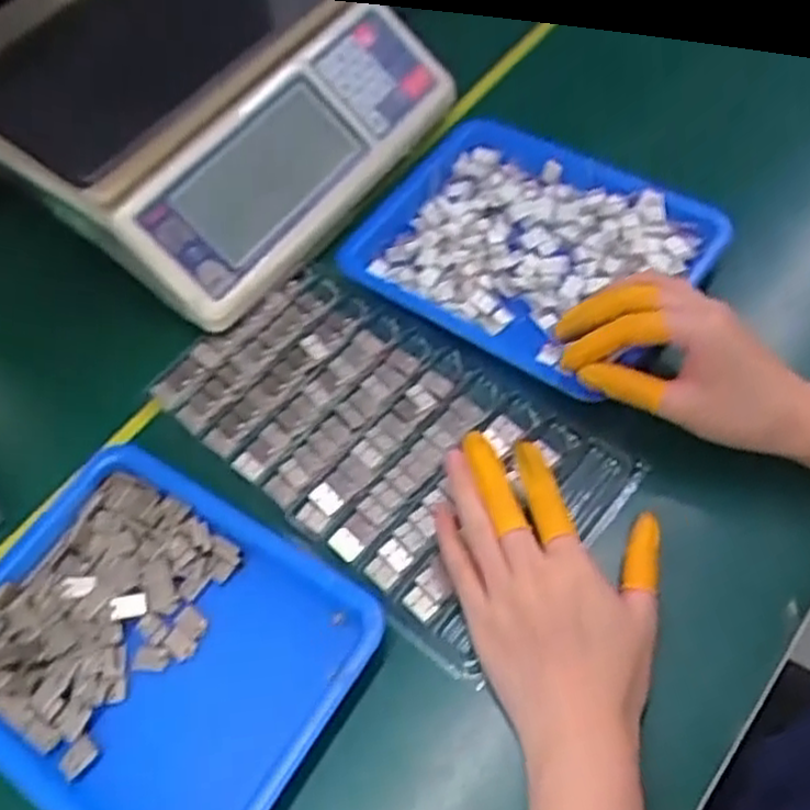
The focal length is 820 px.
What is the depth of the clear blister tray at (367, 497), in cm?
50.8
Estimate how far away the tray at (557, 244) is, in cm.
55.2
